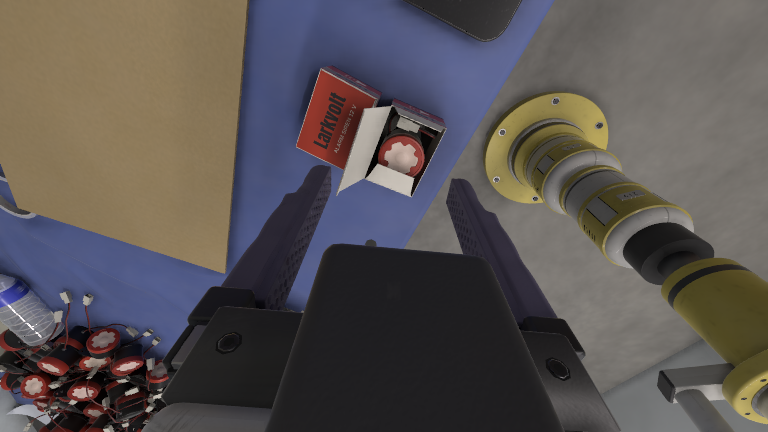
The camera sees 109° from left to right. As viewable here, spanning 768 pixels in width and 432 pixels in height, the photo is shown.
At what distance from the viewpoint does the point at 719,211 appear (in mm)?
1125

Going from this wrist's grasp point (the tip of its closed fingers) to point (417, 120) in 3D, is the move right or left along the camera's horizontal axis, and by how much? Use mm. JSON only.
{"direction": "right", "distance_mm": 28}

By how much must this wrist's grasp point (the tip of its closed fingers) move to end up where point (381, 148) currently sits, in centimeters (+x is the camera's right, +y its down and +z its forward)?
(-0.7, -5.5, 13.7)

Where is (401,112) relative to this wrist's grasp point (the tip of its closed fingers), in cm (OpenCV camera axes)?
(1.3, -8.1, 9.9)

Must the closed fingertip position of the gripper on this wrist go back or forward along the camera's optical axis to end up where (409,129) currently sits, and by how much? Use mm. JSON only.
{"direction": "forward", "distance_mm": 130}

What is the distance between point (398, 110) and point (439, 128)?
0.044m

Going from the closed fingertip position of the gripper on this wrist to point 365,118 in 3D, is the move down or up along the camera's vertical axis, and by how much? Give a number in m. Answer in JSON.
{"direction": "up", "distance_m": 0.066}

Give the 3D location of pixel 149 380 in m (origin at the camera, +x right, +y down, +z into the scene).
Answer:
(-0.530, 0.372, 0.624)

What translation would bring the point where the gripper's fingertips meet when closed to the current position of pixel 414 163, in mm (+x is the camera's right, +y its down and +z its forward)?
(31, -40, 145)

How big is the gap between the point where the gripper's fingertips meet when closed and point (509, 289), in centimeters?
9.6

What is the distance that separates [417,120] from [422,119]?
15 millimetres

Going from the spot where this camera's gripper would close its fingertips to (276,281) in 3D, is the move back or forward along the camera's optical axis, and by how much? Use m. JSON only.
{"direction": "back", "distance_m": 0.082}

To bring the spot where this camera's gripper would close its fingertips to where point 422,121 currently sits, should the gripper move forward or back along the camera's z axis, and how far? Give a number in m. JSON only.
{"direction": "forward", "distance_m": 0.101}

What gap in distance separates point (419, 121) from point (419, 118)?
0.044 feet

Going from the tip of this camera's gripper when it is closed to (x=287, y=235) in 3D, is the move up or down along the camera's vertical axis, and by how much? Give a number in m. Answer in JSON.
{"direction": "down", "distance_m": 0.026}

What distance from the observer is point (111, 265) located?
1.635 ft

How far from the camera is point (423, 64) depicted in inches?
11.70

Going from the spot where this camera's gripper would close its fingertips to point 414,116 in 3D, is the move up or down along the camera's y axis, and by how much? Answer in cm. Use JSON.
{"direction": "up", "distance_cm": 8.0}

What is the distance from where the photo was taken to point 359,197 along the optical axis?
390 millimetres

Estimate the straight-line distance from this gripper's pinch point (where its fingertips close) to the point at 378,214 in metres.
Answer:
0.235
